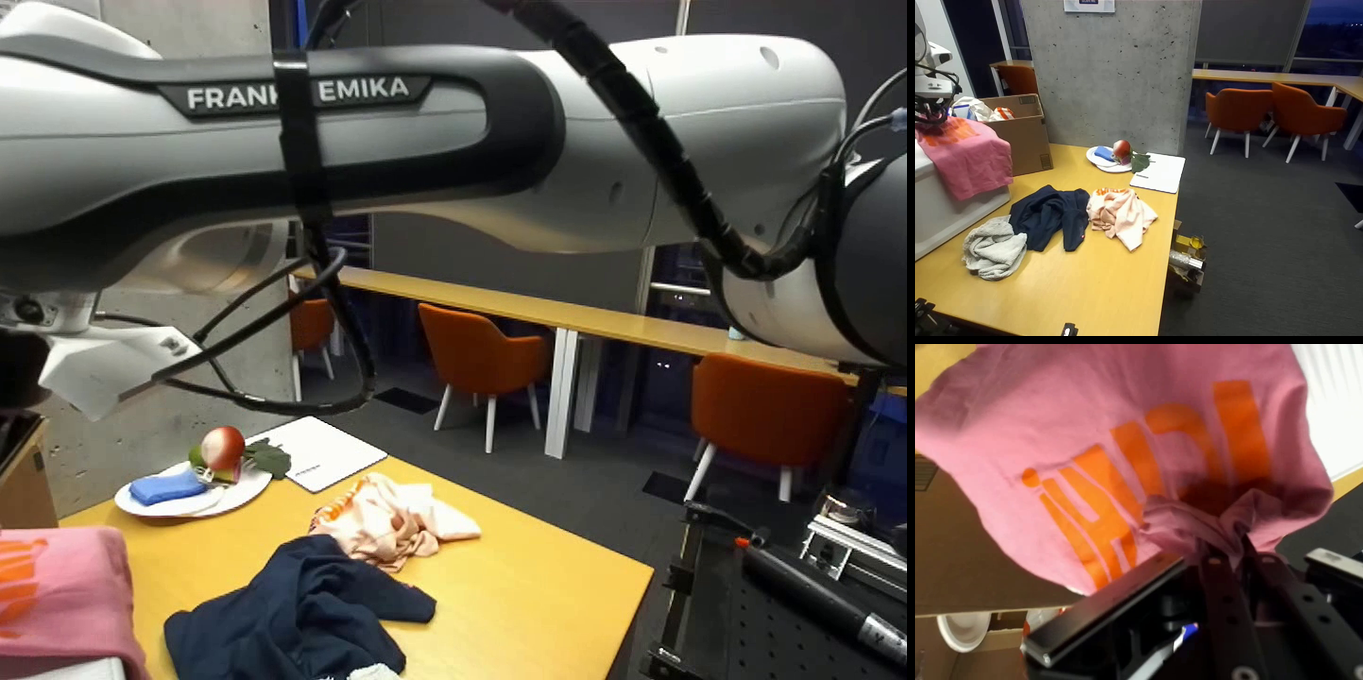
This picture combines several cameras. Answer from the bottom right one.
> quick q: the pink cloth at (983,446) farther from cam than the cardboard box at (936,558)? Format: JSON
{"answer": false}
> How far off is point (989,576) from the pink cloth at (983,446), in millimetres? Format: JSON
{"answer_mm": 208}
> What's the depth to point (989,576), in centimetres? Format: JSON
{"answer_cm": 36.4}
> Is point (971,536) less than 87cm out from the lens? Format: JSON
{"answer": true}
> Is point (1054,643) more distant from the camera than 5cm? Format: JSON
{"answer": true}
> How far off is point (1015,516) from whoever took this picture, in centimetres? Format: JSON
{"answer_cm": 21.5}
